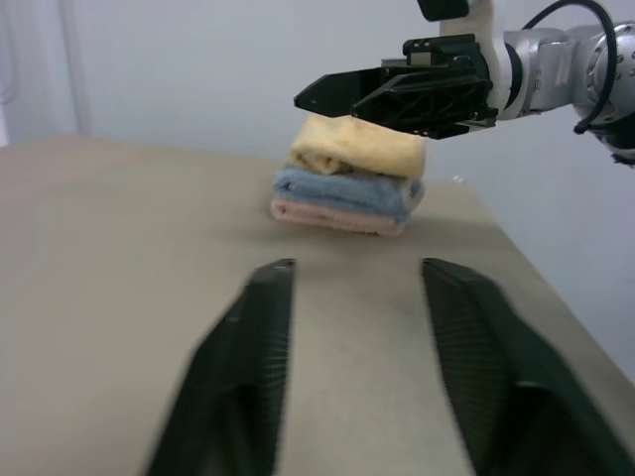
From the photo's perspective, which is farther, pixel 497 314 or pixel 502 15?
pixel 502 15

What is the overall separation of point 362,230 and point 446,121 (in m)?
0.186

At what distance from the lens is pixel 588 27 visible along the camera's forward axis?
27.8 cm

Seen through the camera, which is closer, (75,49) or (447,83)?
(447,83)

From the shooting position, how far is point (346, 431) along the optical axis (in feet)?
0.608

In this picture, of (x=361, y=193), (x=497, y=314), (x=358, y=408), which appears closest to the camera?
(x=497, y=314)

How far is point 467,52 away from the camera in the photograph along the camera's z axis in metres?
0.234

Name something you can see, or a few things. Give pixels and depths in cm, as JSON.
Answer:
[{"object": "light blue folded towel", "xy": [342, 189], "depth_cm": 39.1}]

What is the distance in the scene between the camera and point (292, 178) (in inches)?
15.66

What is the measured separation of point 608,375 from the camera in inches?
10.07

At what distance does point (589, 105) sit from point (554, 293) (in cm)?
16.2

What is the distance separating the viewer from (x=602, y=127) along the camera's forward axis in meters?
0.295

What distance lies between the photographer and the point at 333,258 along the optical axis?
36.6cm

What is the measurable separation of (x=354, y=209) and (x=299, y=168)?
0.237 feet

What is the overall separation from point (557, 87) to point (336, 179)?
0.198 metres

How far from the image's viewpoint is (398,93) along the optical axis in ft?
0.741

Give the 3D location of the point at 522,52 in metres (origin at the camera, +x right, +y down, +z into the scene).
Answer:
(0.136, -0.127, 0.259)

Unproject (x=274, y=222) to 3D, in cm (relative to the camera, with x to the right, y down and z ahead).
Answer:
(-4.9, -1.9, 42.3)
